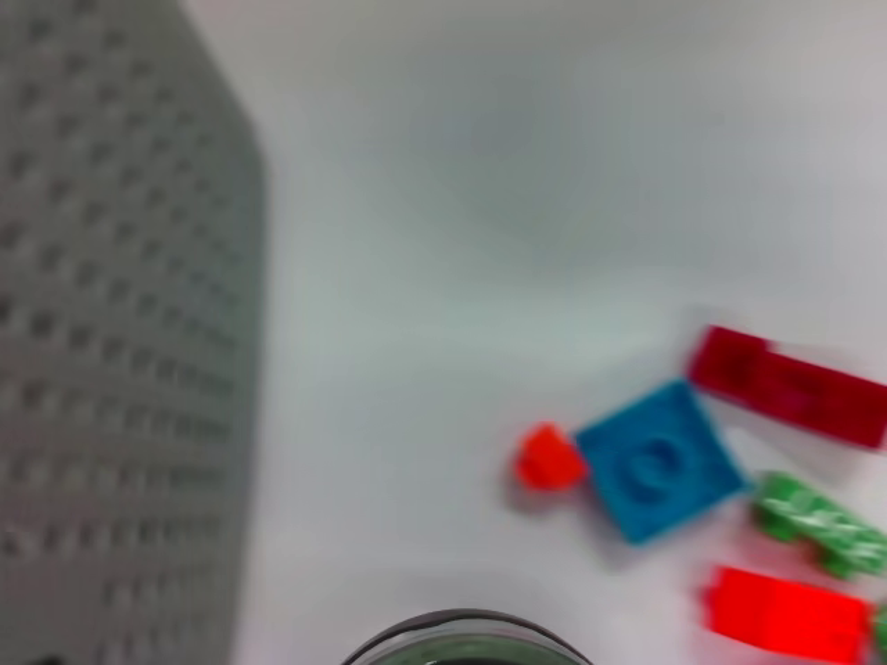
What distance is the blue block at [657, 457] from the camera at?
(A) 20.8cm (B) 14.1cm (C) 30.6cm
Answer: (A) 20.8cm
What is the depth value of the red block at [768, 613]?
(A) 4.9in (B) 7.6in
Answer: (B) 7.6in
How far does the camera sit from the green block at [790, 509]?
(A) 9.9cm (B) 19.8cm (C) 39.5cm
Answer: (B) 19.8cm
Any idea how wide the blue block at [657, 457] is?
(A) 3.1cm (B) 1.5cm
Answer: (A) 3.1cm
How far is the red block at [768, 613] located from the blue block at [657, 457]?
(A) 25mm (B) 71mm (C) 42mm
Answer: (C) 42mm
